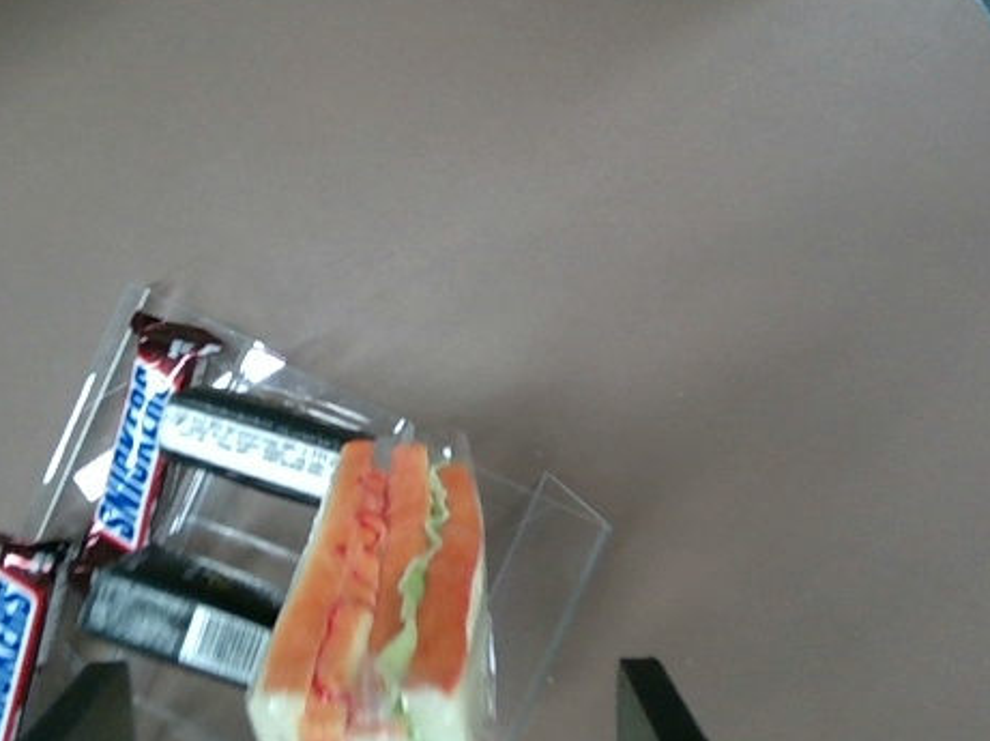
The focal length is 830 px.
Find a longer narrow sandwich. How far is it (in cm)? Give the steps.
Pixel: (370, 688)
Edges: (264, 662), (485, 670)
Size in the image = √((485 - 264)² + (670 - 662)²) = 221 px
Real size ≈ 5.5 cm
Depth = focal length · real size / size in the image = 830 · 5.5 / 221 = 20.7 cm
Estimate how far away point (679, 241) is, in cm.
43.5
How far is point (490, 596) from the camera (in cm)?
43.8
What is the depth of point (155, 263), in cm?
44.4
